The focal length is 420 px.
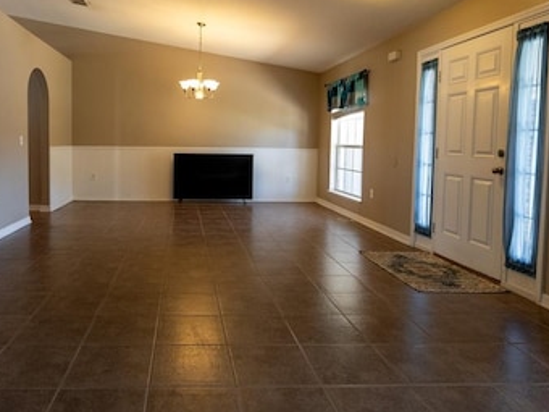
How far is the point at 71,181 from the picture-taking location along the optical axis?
282 inches

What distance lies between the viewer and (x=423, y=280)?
12.4 feet

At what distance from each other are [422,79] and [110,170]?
5281 millimetres

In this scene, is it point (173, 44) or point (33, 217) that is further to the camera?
point (173, 44)

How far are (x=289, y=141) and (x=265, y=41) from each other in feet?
8.02

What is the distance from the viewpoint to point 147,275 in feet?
11.3

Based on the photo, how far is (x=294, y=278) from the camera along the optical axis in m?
3.61

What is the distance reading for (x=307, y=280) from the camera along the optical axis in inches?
141

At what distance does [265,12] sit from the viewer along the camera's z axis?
451cm

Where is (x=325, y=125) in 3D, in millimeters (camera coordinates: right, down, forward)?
(837, -1490, 7871)

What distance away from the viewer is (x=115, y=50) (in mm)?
6849

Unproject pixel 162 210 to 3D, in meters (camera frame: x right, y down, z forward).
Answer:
(-1.85, 0.07, 6.65)

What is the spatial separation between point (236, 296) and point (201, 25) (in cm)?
381

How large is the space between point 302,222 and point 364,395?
163 inches

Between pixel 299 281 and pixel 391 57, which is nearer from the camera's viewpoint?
pixel 299 281

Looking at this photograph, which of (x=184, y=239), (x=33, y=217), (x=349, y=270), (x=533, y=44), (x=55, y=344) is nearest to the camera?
(x=55, y=344)

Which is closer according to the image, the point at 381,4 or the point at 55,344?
the point at 55,344

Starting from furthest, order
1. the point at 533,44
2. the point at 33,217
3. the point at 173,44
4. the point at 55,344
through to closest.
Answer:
the point at 173,44 > the point at 33,217 > the point at 533,44 > the point at 55,344

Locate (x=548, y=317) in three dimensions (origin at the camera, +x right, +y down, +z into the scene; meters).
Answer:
(1.70, 0.69, 3.21)

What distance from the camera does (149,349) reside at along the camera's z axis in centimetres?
226

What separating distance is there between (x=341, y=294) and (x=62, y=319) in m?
1.95

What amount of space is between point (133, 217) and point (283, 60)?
145 inches

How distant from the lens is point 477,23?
389cm
